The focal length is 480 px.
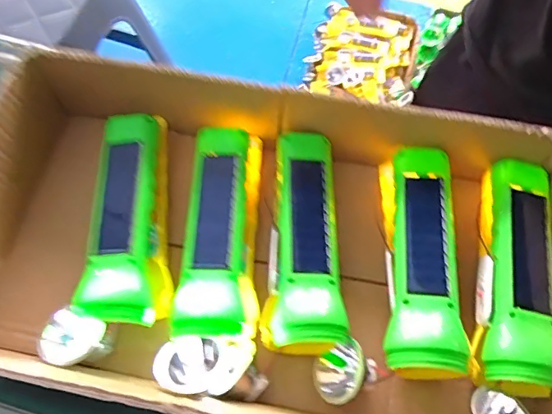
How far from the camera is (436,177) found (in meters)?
0.36

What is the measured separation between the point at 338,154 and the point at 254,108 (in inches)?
3.28

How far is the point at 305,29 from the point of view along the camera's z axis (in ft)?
5.07

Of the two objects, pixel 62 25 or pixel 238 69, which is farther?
pixel 238 69

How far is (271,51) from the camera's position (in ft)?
5.13

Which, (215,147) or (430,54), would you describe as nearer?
(215,147)

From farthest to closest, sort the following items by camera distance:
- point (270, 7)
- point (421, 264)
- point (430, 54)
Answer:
point (270, 7) > point (430, 54) > point (421, 264)

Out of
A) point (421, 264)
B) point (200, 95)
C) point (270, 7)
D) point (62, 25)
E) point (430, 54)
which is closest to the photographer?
point (421, 264)

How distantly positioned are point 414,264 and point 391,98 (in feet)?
3.25

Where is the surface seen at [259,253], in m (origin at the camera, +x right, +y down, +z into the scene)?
(-0.013, 0.036, 0.378)

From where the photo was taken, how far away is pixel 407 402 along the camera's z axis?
1.099ft

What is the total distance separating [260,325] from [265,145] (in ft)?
0.50

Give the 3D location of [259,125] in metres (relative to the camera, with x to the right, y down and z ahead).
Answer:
(-0.013, -0.067, 0.393)

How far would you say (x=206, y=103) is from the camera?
37.1cm

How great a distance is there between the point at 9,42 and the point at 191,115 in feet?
0.70

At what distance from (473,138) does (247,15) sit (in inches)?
52.84

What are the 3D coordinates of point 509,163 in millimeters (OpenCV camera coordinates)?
(179, -34, 369)

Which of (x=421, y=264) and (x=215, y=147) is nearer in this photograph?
(x=421, y=264)

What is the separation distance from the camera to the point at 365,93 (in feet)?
3.94

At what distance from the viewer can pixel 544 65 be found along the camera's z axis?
1.340 feet

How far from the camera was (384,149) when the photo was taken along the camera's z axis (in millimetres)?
384

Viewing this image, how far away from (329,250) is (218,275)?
0.262ft

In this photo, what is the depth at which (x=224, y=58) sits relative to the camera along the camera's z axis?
1.59 metres
